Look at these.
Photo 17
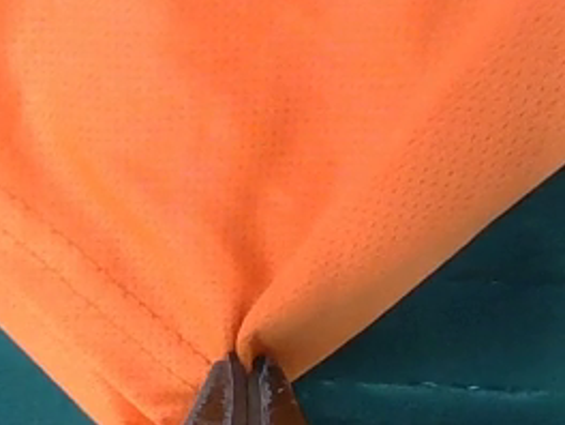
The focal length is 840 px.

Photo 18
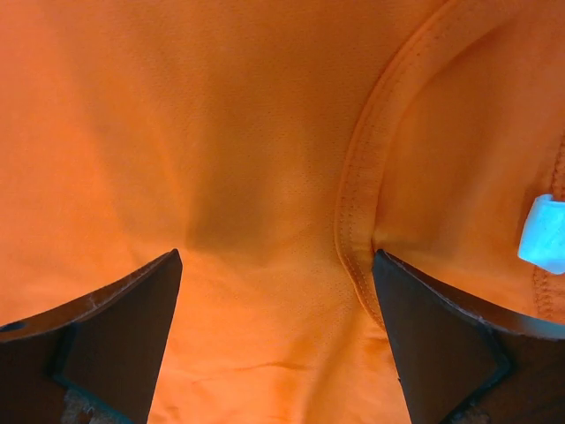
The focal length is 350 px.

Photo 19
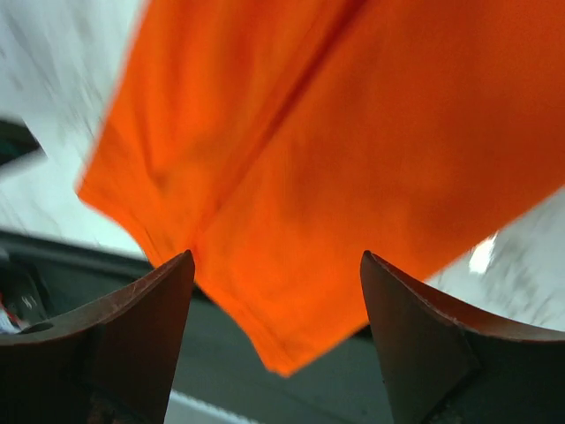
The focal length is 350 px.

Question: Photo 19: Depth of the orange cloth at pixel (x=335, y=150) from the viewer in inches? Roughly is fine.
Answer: 7

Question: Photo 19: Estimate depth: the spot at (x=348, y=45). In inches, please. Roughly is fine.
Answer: 6

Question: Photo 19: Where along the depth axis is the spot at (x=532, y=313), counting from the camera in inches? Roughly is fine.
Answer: 7

